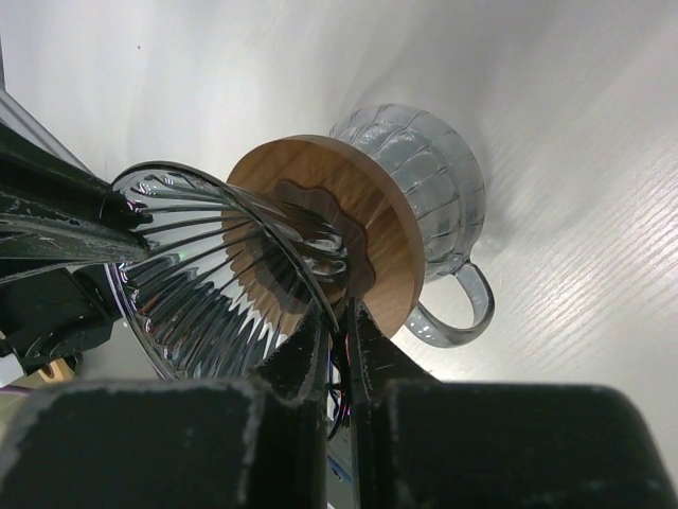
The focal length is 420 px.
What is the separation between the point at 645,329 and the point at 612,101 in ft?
0.41

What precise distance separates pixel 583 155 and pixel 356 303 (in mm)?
156

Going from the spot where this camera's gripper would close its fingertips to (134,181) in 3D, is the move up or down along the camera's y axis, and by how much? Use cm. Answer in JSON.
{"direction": "up", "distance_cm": 4.3}

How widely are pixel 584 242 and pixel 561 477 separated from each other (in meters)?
0.23

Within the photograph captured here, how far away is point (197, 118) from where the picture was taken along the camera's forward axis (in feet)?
1.13

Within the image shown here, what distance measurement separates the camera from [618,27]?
0.18 metres

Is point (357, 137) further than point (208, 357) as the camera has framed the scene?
Yes

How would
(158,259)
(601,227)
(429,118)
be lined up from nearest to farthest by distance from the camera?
(158,259) → (601,227) → (429,118)

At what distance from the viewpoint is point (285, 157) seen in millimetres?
181

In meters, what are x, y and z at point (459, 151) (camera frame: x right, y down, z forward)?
(0.068, -0.058, 0.239)

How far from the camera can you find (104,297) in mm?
384

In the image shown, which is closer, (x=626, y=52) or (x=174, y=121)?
(x=626, y=52)

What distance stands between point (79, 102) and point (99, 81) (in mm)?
48

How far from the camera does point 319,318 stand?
11.8 cm

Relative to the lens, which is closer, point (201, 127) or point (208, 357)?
point (208, 357)

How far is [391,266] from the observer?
0.17 m

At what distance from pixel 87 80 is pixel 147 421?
471mm

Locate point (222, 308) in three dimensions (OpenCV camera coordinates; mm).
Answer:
(-55, 26, 197)

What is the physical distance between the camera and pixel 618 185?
20.7 centimetres

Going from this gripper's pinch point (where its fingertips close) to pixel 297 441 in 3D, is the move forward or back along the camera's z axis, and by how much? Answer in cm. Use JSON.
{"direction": "back", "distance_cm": 9.9}

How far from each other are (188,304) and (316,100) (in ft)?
0.54

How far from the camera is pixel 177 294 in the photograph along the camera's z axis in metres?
0.19

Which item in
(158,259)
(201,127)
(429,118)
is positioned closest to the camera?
(158,259)

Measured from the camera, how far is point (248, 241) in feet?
0.61

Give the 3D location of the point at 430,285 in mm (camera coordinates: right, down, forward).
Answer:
(62, 23, 285)

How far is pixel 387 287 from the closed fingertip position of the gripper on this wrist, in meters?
0.04

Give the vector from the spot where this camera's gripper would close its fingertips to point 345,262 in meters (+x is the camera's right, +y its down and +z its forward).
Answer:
(0.004, -0.013, 0.032)
